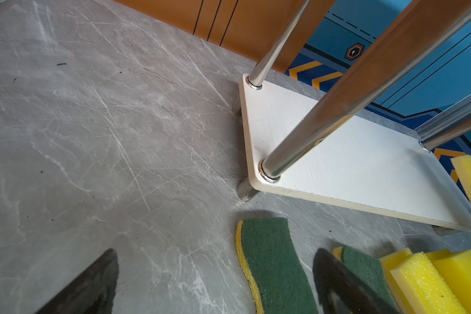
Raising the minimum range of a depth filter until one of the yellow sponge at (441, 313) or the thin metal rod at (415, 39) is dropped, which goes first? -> The thin metal rod.
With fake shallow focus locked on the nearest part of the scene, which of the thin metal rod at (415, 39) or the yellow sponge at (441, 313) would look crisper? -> The thin metal rod.
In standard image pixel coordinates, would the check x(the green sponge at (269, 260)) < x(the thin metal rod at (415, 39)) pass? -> Yes.
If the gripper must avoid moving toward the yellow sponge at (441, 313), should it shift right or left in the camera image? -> Left.
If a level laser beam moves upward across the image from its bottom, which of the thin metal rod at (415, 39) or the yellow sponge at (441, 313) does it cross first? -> The yellow sponge.
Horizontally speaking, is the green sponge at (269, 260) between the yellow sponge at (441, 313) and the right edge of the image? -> No.
